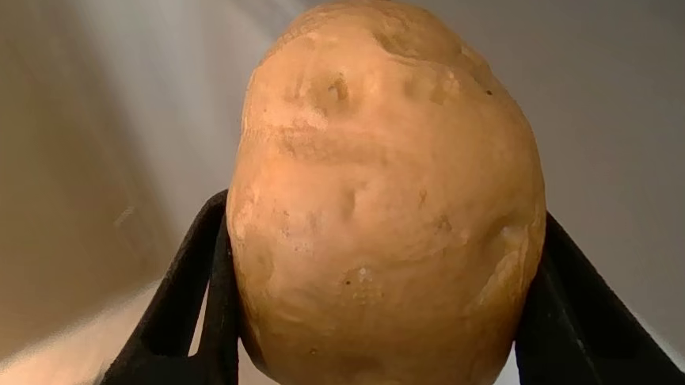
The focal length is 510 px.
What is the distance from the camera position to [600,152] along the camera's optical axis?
0.998 feet

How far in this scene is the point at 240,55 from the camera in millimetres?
464

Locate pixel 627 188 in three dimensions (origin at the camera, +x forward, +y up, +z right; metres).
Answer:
(0.287, 0.002, 0.158)

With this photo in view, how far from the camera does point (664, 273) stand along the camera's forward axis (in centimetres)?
25.3

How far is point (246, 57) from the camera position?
460mm

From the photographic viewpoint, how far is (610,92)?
1.106ft

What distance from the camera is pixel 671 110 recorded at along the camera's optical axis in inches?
12.77

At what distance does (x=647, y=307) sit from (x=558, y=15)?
24.1cm

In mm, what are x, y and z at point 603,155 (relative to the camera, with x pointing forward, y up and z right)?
(302, 21, 152)

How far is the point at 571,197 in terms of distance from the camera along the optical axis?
283 mm

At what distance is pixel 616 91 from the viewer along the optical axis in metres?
0.337

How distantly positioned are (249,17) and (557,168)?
0.853ft

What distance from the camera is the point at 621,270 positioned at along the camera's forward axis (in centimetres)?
25.4

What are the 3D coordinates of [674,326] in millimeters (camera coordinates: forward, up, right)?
(236, -62, 153)
